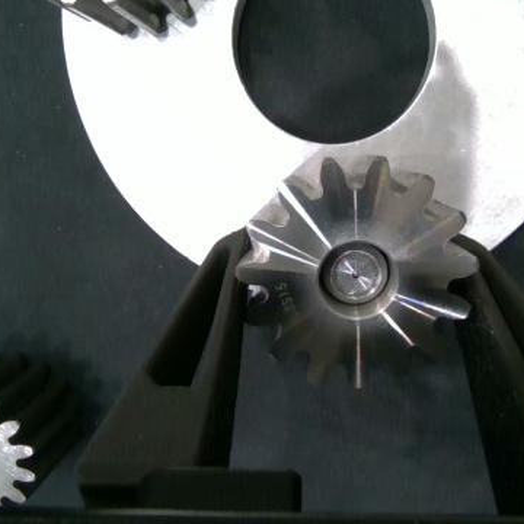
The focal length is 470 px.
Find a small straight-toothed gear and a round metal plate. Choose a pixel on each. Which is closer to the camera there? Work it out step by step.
Small straight-toothed gear: at (354, 261), depth ≈ 10.1 cm
Round metal plate: at (198, 159), depth ≈ 12.7 cm
Comparison: 10.1 < 12.7
Closer: small straight-toothed gear
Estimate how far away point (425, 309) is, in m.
0.10
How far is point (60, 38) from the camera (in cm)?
12.5
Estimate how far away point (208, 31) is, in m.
0.12
